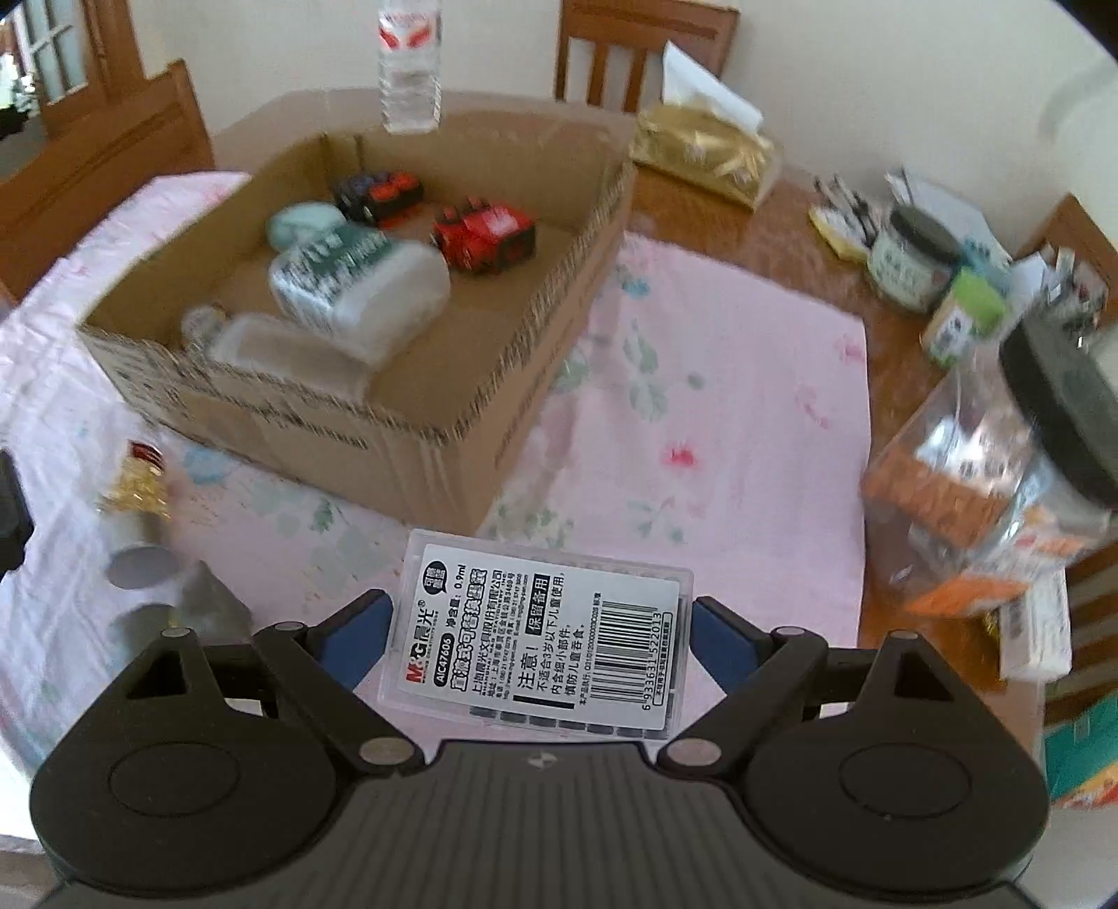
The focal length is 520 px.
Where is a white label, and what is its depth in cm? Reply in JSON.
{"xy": [502, 633], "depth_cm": 13.0}
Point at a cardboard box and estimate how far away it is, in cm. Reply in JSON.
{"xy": [432, 443], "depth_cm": 15.9}
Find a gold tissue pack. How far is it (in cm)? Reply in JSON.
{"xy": [689, 143], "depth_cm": 38.5}
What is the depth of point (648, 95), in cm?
92.5
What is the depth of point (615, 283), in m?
0.323
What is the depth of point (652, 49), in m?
0.816
